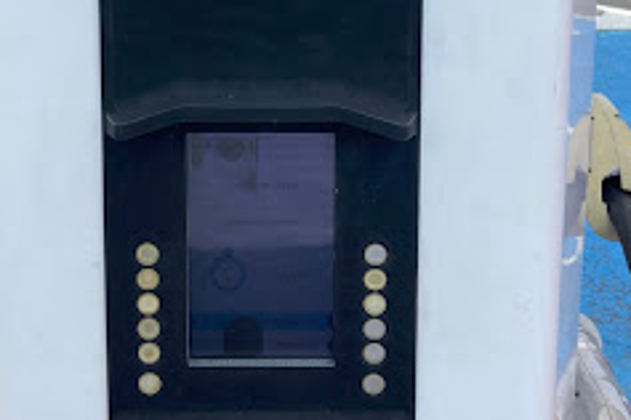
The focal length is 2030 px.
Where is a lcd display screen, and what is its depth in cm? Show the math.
Position in the image: (262, 245)
Edge pixels: (259, 134), (262, 360)
Size in the image = √((262 − 259)² + (360 − 134)²) = 226 px
True size ≈ 18.5 cm
Depth = focal length × true size ÷ size in the image = 2030 × 18.5 ÷ 226 = 166.2 cm
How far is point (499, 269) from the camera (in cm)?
162.8
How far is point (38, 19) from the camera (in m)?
1.615
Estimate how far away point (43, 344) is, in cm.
165.6
